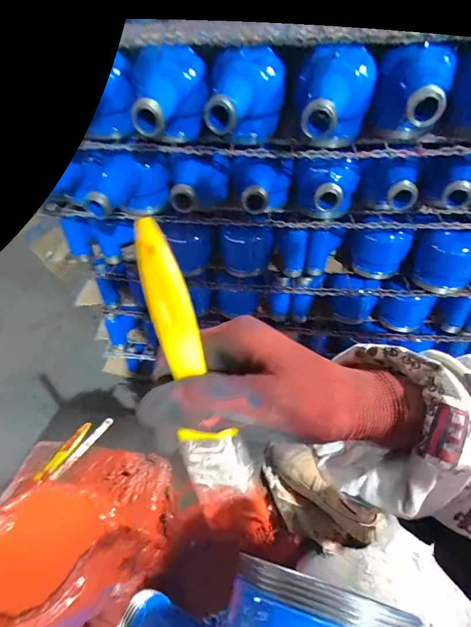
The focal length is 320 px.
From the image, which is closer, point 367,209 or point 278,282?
point 367,209

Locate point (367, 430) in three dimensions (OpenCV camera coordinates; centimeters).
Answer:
(7.3, 6.5, 18.0)

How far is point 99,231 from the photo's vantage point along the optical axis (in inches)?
20.37

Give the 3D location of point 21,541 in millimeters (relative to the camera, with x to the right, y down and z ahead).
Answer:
(-251, 267, 380)

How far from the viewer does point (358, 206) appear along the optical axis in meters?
0.47

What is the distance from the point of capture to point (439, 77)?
1.131 ft

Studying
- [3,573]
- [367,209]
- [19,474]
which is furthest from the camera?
[19,474]

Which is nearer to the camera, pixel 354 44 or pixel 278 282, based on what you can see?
pixel 354 44

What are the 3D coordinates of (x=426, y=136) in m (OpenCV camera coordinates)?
(0.232, -0.215, 0.395)

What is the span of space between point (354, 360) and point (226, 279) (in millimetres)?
351

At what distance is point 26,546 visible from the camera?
0.38 m

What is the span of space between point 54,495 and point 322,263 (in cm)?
53.7

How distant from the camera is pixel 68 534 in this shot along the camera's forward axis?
38.5 centimetres

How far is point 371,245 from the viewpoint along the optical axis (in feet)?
1.63

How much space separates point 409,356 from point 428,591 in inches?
23.57

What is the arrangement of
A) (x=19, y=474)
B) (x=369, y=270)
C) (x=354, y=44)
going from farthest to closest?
1. (x=19, y=474)
2. (x=369, y=270)
3. (x=354, y=44)

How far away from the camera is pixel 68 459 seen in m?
0.57

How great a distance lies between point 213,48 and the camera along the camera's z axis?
33.1cm

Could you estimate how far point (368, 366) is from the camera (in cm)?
22.7

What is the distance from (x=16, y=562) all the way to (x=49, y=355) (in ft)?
2.53

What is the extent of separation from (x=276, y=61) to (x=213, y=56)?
65 millimetres

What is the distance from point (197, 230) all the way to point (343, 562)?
639 millimetres

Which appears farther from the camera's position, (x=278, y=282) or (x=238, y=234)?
(x=278, y=282)
